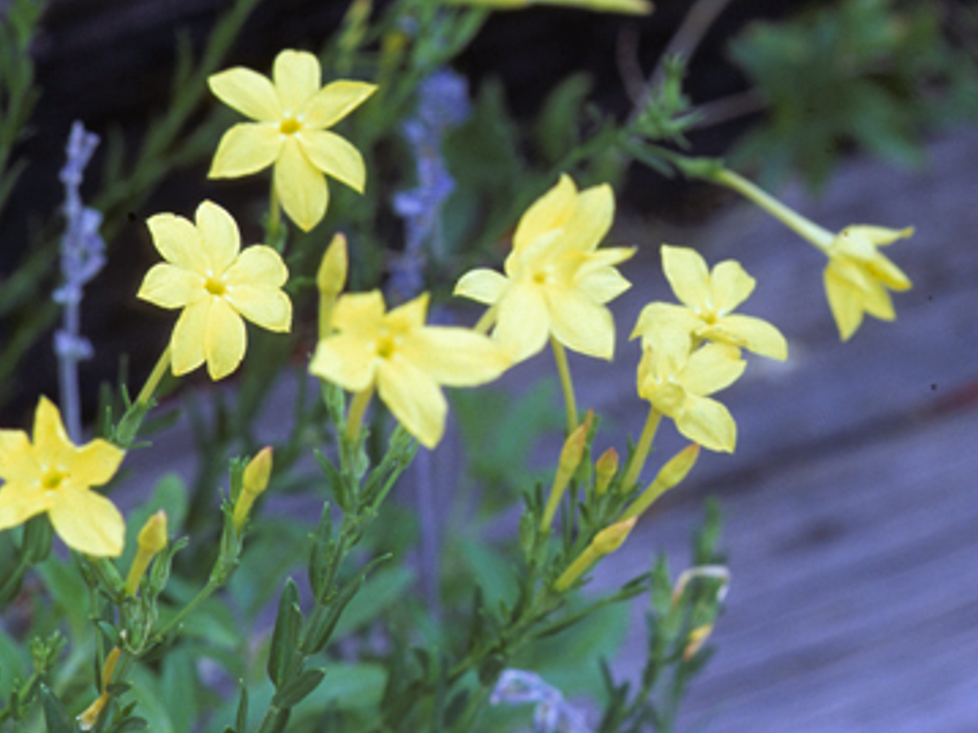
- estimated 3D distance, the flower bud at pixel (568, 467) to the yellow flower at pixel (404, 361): 4.7 centimeters
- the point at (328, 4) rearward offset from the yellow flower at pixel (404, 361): 34.1 centimeters
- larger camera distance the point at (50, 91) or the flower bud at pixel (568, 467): the point at (50, 91)
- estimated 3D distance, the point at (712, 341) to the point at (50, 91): 33.5 centimeters
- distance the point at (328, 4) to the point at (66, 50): 7.7 centimeters
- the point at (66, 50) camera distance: 67.1 centimeters
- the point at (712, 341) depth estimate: 38.8 centimeters
